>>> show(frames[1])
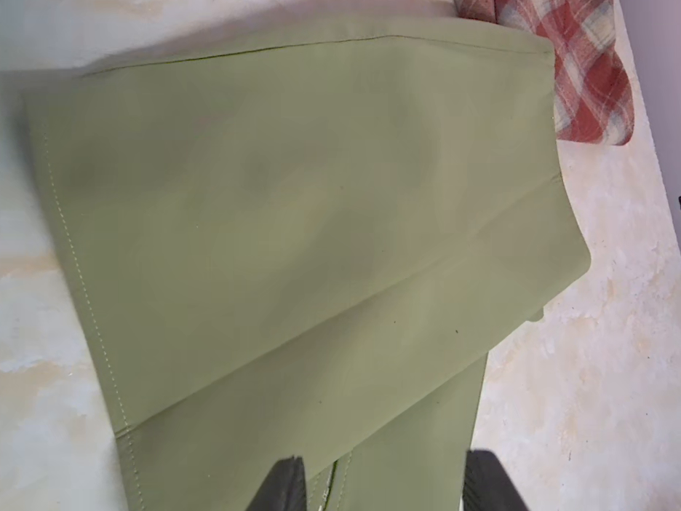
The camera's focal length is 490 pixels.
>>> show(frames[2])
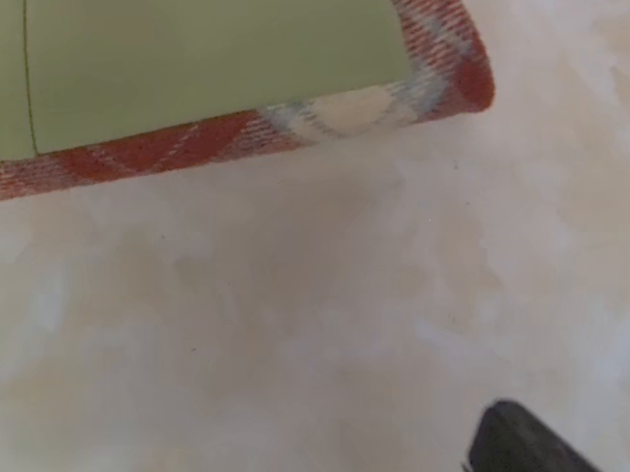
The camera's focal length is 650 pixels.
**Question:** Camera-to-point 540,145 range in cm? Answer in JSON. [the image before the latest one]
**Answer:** {"value_cm": 44}

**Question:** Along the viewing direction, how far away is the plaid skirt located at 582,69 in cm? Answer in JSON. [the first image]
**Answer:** {"value_cm": 53}

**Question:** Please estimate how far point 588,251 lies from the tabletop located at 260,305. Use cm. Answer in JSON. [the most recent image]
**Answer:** {"value_cm": 10}

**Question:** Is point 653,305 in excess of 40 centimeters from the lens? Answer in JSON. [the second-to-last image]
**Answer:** {"value": true}

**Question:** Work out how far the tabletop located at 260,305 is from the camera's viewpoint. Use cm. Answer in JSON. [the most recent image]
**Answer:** {"value_cm": 21}

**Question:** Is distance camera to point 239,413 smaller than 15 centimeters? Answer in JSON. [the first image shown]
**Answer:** {"value": false}

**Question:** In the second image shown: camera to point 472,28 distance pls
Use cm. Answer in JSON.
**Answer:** {"value_cm": 21}

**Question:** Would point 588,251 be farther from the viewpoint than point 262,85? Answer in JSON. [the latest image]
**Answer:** {"value": true}

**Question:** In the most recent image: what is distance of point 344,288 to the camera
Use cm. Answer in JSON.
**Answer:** {"value_cm": 21}

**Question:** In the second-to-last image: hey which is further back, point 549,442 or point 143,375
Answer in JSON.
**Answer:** {"value": "point 549,442"}

